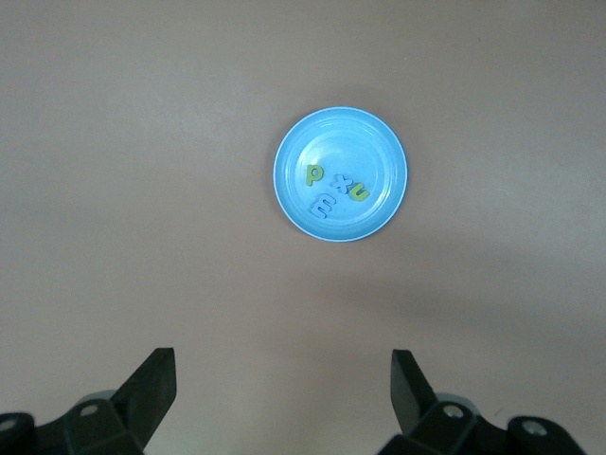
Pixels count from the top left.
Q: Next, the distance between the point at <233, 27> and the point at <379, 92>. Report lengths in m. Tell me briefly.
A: A string stretched from the point at <233, 27> to the point at <379, 92> would measure 0.239 metres.
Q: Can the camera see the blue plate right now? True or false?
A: true
